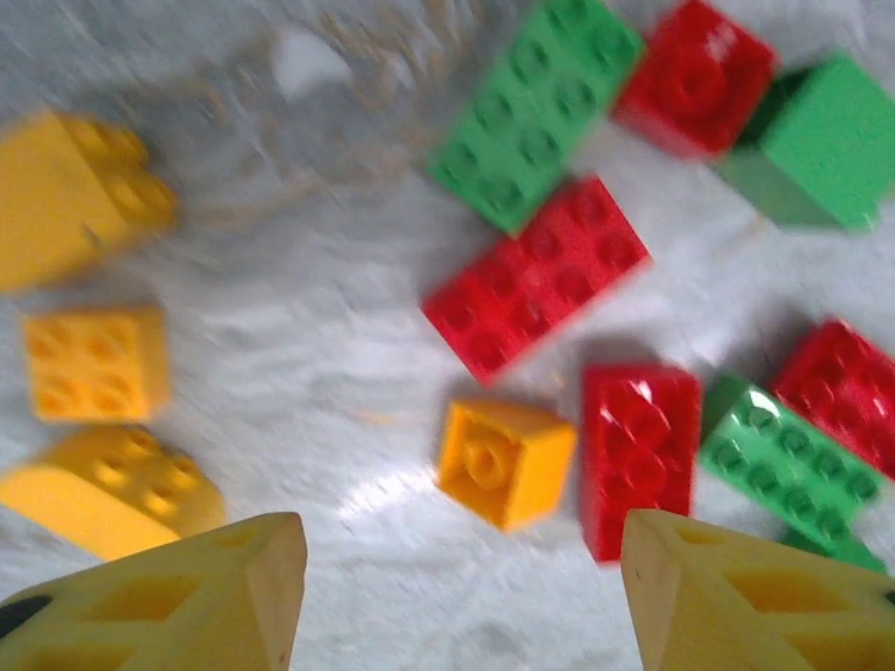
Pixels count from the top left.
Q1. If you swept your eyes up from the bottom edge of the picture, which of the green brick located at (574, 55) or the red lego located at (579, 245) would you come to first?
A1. the red lego

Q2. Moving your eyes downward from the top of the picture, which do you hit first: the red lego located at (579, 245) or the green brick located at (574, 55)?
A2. the green brick

